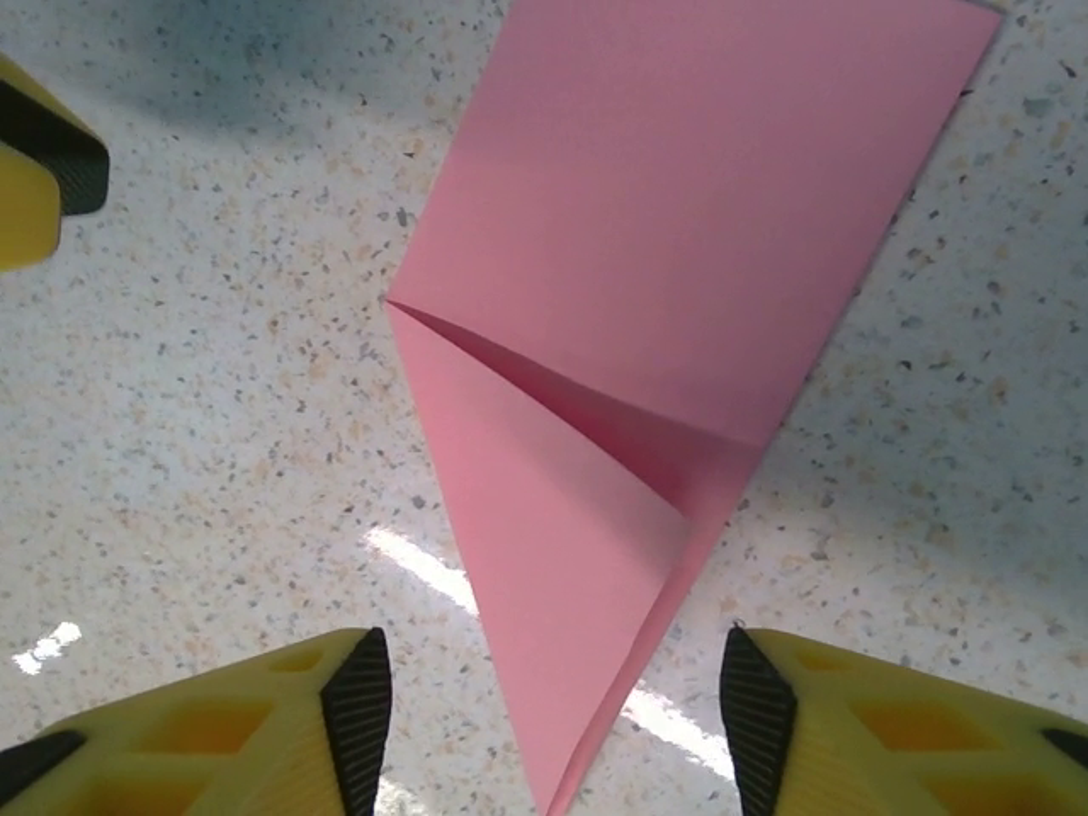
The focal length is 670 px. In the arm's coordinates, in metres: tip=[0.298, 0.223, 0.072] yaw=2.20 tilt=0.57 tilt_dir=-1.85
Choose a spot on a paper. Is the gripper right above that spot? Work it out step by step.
Paper: pixel (674, 179)
Spot straight below the gripper: (656, 560)
Error right in the picture ≈ 0.005 m
Error up in the picture ≈ 0.084 m
Picture right, in the arm's axes = (cos(yaw), sin(yaw)) = (cos(2.20), sin(2.20)) = (-0.589, 0.808)
Picture up, in the arm's axes = (-sin(yaw), cos(yaw)) = (-0.808, -0.589)
Move = error right * picture right + error up * picture up = 0.005 * (-0.589, 0.808) + 0.084 * (-0.808, -0.589) = (-0.071, -0.045) m
Goal = tip + move = (0.298, 0.223) + (-0.071, -0.045) = (0.227, 0.178) m
Length of the move = sqrt((-0.071)^2 + (-0.045)^2) = 0.084 m
Lined up (within 0.02 m)? 0.084 >= 0.02, so no
